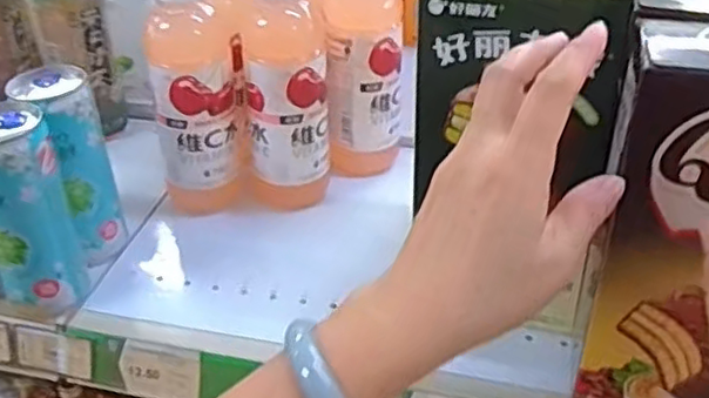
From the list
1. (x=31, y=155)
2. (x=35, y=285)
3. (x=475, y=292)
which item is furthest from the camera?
(x=35, y=285)

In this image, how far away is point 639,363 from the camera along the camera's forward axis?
0.422m

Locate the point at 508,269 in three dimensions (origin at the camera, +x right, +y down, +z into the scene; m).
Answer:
(0.062, 0.028, 0.304)

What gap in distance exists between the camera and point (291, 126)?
1.925ft

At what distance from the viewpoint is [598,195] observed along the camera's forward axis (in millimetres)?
330

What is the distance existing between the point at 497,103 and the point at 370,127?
1.055 feet

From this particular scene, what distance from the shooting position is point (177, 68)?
569 mm

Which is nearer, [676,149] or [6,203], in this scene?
[676,149]

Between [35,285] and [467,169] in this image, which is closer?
[467,169]

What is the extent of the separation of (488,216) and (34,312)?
0.362 meters

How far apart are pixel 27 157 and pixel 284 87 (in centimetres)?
20.1

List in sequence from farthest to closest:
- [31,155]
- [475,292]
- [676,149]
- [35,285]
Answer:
[35,285] > [31,155] > [676,149] > [475,292]

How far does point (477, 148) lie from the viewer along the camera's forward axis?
0.321m

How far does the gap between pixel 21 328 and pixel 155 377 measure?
0.105 meters

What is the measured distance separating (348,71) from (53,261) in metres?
0.274

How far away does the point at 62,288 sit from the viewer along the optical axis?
20.31 inches

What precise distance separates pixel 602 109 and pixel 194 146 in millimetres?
313

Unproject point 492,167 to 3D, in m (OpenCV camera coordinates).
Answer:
(0.057, -0.013, 0.309)

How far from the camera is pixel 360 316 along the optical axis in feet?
1.025

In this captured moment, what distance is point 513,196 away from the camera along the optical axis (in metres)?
0.304

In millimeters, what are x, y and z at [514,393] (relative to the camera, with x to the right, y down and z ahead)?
(97, 118, 463)

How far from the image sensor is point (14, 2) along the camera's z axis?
28.36 inches

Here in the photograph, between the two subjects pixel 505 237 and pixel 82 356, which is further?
pixel 82 356
